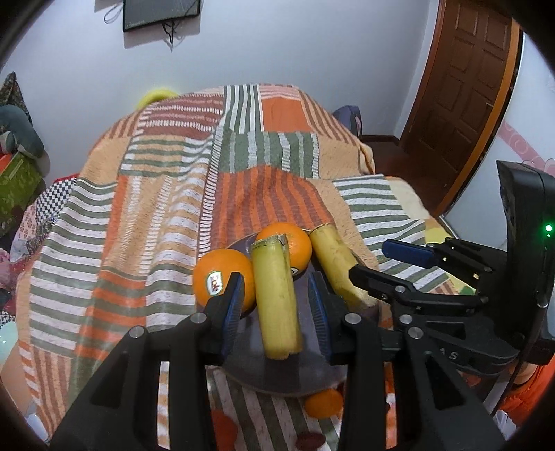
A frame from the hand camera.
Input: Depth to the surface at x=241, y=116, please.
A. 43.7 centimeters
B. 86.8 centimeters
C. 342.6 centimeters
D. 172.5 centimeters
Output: A
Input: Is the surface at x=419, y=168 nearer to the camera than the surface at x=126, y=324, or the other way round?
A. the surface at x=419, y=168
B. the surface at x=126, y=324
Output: B
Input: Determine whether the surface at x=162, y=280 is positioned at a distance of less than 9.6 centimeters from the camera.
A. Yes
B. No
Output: B
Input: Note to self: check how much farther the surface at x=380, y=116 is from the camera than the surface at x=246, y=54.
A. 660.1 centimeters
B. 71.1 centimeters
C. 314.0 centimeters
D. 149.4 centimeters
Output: B
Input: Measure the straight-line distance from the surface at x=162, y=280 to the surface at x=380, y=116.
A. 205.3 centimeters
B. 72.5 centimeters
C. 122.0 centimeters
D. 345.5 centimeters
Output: A
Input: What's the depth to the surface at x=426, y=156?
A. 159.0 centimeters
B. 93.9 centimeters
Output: A
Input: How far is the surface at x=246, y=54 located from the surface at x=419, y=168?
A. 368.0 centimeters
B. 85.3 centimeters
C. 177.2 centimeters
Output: C
